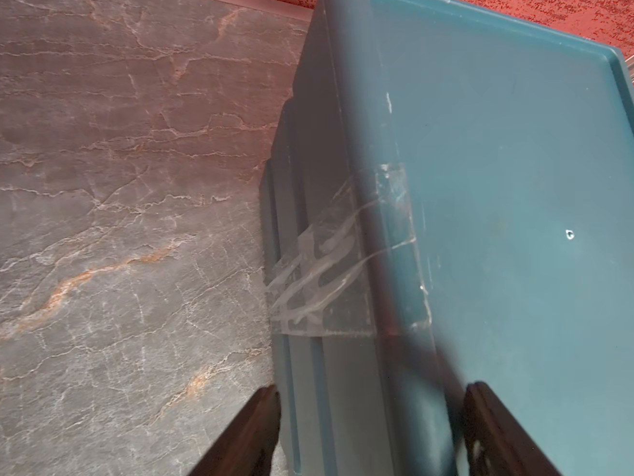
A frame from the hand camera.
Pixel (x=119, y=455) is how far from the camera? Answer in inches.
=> It's roughly 10.3 in from the lens.
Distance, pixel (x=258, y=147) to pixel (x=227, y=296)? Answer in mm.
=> That's roughly 136 mm.
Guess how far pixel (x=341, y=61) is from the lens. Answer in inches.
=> 4.3 in or so.
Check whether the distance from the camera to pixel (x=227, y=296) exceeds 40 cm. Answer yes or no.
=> No.
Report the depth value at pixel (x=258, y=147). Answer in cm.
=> That's 33.2 cm.
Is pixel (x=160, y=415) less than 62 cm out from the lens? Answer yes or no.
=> Yes.
